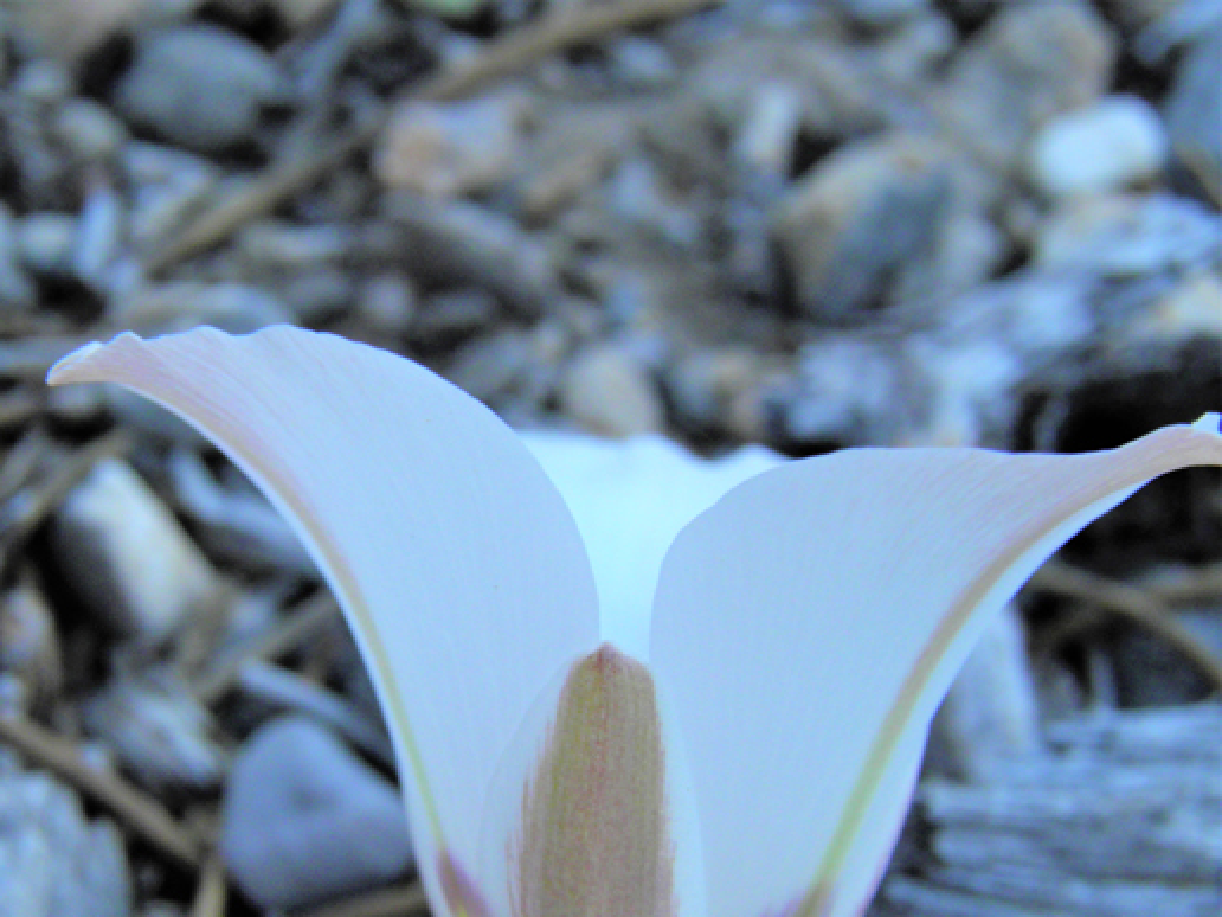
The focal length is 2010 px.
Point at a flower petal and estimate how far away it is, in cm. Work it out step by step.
Position in the image: (396, 546)
Opposite edges: (259, 332), (505, 915)
Span in pixels = sqrt((505 - 259)^2 + (915 - 332)^2) = 633 px
True span: about 3.1 cm
Distance = focal length * true span / span in pixels = 2010 * 3.1 / 633 = 9.8 cm
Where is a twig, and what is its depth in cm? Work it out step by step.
Position in the image: (268, 645)
Opposite edges: (197, 695), (335, 600)
Span in pixels = sqrt((335 - 197)^2 + (695 - 600)^2) = 168 px
True span: about 1.4 cm
Distance = focal length * true span / span in pixels = 2010 * 1.4 / 168 = 16.8 cm
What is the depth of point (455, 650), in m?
0.101
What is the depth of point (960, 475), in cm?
9.5
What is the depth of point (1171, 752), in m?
0.146
